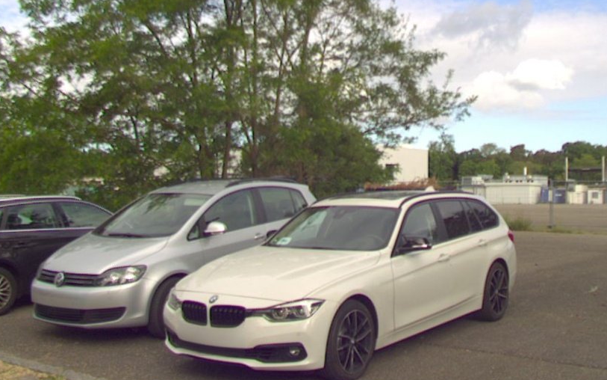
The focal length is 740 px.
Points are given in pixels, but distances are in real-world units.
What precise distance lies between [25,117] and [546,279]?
9.58 metres

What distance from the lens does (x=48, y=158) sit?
1470 cm

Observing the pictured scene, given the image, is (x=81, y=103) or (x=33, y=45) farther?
(x=33, y=45)

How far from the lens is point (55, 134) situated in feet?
46.5

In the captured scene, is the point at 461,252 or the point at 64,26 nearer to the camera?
the point at 461,252

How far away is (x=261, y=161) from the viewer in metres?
18.7

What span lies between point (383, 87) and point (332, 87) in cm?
161

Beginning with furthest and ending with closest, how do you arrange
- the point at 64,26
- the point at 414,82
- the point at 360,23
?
the point at 414,82, the point at 360,23, the point at 64,26

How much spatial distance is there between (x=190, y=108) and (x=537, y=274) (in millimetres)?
7714

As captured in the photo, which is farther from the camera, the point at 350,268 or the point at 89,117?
the point at 89,117

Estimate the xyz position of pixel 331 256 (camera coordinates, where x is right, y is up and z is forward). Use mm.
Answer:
(244, -539, 6221)

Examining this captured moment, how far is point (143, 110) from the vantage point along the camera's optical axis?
14.7 m

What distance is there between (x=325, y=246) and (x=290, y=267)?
2.13ft

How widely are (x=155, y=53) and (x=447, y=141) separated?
7.71 meters

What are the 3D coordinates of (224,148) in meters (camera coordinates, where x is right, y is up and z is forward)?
(-1.93, 1.01, 18.56)

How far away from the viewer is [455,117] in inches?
732

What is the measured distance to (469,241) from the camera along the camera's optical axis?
7.62 metres

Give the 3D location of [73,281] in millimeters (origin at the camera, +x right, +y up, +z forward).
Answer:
(-2290, -885, 7593)

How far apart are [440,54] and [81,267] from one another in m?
15.0

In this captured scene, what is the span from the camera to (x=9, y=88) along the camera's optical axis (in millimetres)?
15644

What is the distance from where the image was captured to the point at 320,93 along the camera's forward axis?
15316mm

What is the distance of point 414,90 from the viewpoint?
18813 millimetres

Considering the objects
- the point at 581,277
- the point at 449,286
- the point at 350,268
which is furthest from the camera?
the point at 581,277
